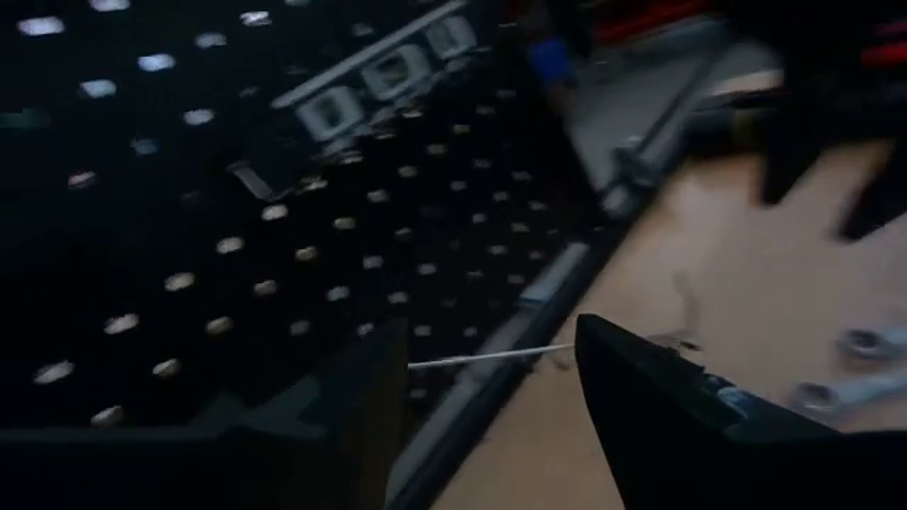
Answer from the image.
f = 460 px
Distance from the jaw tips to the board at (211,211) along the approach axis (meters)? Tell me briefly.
Close to 0.149 meters.

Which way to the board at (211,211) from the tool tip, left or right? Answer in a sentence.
It's left for the board at (211,211).

